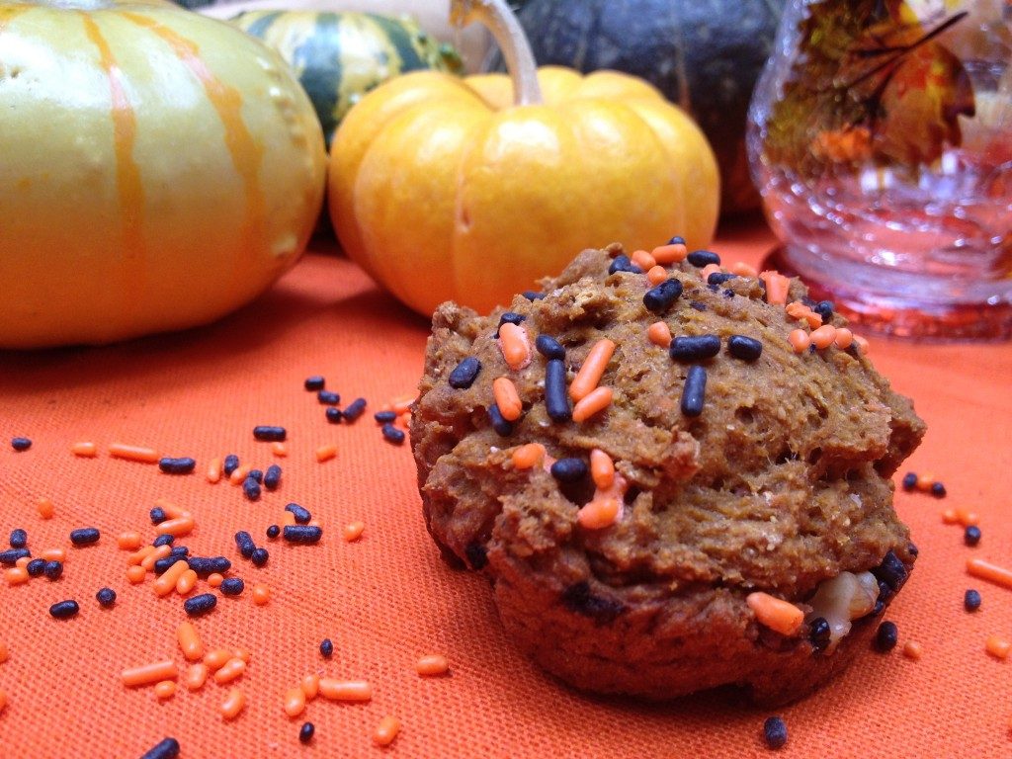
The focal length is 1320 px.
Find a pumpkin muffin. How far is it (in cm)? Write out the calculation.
Position in the image: (666, 473)
Opposite edges: (427, 361), (900, 583)
Size in the image = sqrt((900 - 427)^2 + (583 - 361)^2) = 523 px
True size ≈ 4.6 cm
Distance from the camera = focal length * true size / size in the image = 1320 * 4.6 / 523 = 11.6 cm
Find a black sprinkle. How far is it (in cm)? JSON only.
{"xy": [556, 391], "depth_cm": 11.7}
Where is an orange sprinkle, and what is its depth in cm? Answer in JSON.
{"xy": [592, 370], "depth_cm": 11.9}
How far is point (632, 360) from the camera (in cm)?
12.0
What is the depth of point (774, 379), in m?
0.119
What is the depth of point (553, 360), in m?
0.121
